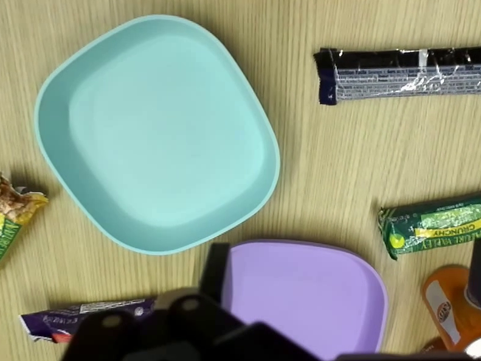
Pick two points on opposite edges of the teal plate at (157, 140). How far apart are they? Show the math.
Real span: about 18.7 cm
Opposite edges: (95, 40), (219, 233)
Span in the image = sqrt((219 - 95)^2 + (233 - 40)^2) = 229 px
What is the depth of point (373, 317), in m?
0.450
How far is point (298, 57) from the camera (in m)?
0.367
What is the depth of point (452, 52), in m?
0.346
